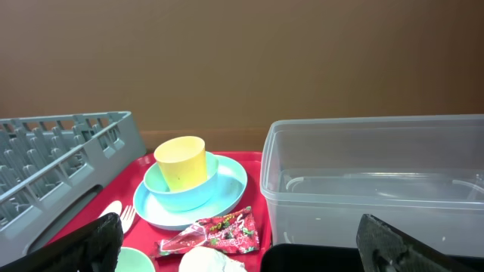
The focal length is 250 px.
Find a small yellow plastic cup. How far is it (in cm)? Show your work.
Pixel: (180, 152)
Edges: (162, 172), (205, 152)
Apparent size = √((205 − 162)² + (172 − 152)²) = 47 px
True size ≈ 6.7 cm
Depth = focal length × true size / apparent size = 250 × 6.7 / 47 = 35.6 cm
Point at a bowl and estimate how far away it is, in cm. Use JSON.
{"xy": [180, 200], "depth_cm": 34.6}
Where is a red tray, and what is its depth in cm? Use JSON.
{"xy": [144, 234], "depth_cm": 34.0}
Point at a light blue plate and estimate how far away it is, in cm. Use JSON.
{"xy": [169, 220], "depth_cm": 34.7}
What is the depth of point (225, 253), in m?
0.296
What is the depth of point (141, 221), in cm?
36.2
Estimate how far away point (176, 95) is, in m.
0.641
